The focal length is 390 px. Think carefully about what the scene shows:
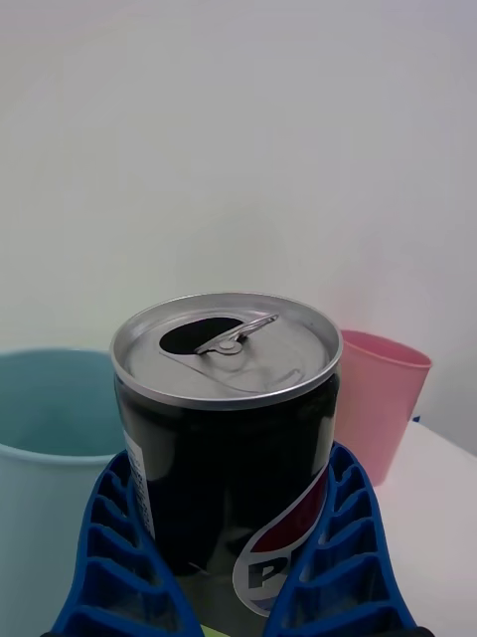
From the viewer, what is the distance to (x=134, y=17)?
40.5 cm

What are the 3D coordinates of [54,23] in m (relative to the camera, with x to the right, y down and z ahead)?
(-0.177, -0.287, 0.375)

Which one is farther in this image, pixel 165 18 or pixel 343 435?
pixel 343 435

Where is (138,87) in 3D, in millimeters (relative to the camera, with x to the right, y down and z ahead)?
(-108, -257, 426)

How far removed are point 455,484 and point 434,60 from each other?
2.407ft

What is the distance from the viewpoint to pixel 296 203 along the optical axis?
573mm

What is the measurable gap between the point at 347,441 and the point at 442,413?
53.2cm

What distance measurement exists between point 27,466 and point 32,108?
35.4 cm

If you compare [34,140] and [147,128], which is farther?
[147,128]

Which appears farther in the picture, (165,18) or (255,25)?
(255,25)

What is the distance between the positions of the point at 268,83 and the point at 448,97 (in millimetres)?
366

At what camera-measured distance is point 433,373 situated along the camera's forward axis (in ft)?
3.028

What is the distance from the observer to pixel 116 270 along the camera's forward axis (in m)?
0.474

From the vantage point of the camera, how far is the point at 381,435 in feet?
2.022

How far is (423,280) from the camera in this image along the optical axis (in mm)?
778

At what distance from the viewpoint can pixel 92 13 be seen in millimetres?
387

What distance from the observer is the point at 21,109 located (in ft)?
1.254

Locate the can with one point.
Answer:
[227, 438]
